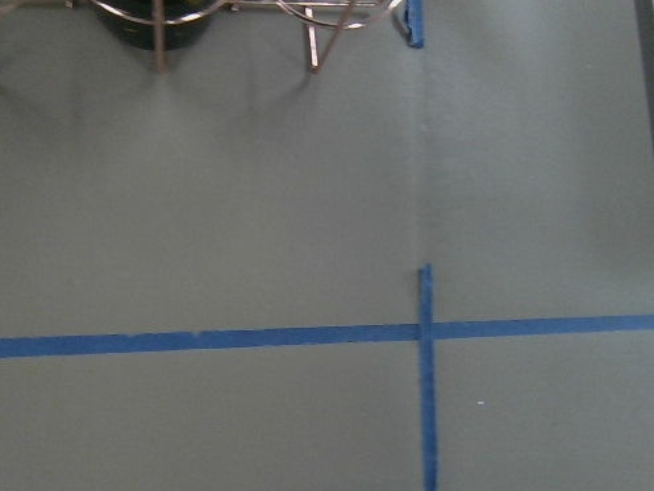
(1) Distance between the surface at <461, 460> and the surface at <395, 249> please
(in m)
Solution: 0.130
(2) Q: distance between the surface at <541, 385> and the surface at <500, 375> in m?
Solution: 0.029
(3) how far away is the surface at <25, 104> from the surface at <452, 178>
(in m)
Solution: 0.244
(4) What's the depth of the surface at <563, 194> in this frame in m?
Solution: 0.402
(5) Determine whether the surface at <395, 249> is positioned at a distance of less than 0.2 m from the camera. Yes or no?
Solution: No
